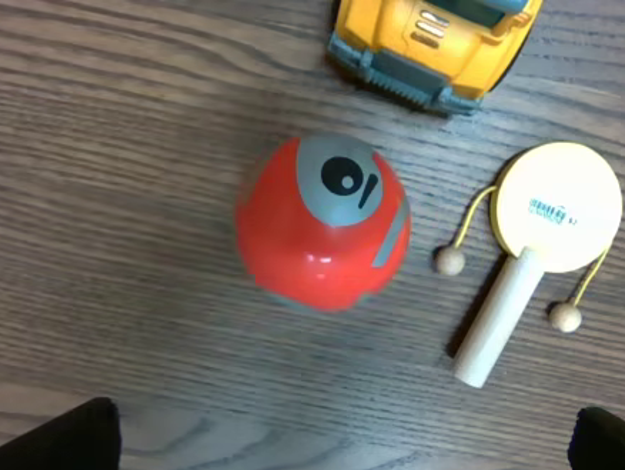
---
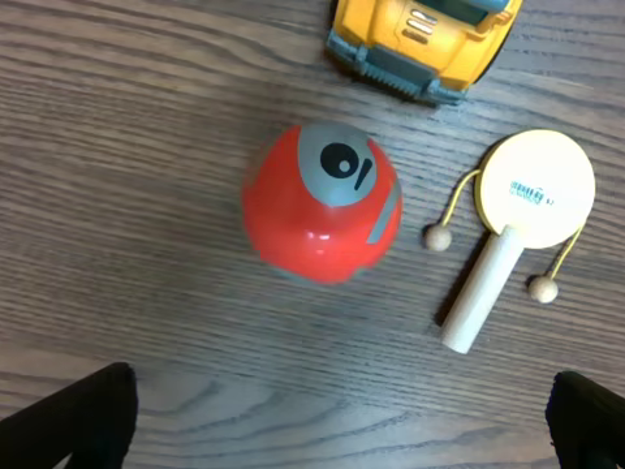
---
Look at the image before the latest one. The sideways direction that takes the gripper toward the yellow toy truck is right.
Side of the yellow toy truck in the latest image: right.
